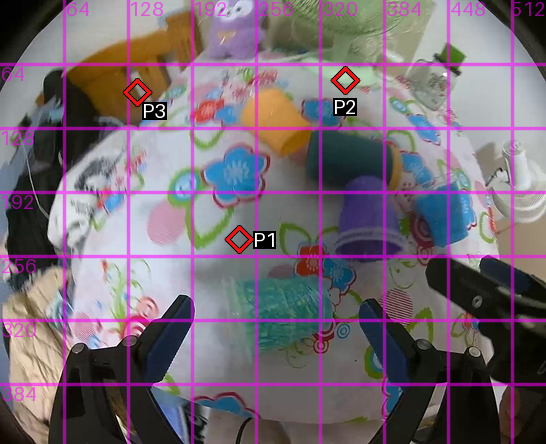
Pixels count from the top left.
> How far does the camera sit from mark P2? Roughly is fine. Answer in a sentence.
The depth is 316 millimeters.
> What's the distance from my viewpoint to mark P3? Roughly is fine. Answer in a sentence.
Its depth is about 504 millimeters.
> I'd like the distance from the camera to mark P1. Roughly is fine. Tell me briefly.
About 227 millimeters.
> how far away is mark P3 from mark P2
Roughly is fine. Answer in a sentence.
That's roughly 706 millimeters.
